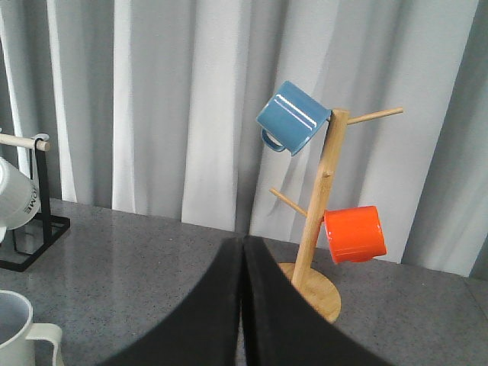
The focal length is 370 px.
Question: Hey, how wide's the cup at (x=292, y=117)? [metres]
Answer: 0.067 metres

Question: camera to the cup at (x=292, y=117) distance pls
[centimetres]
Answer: 44.1 centimetres

